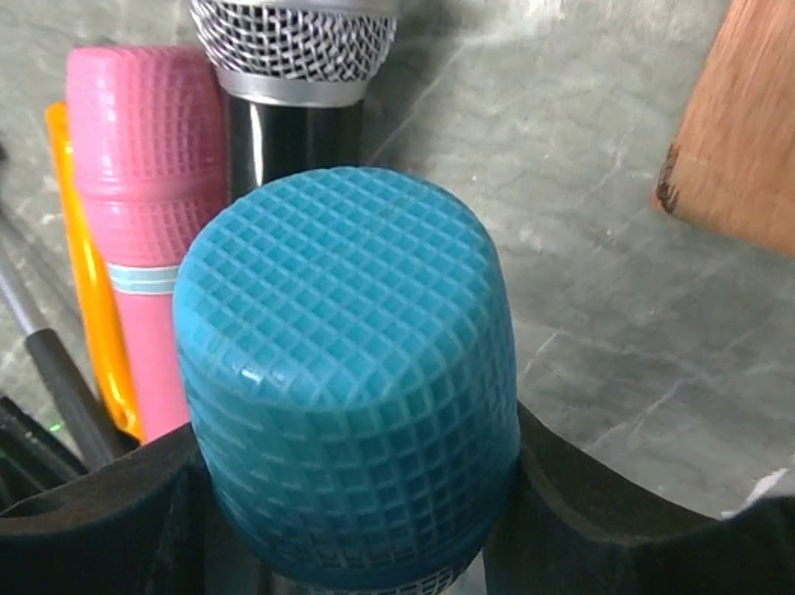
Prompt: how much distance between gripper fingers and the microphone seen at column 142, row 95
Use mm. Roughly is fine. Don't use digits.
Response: One hundred millimetres

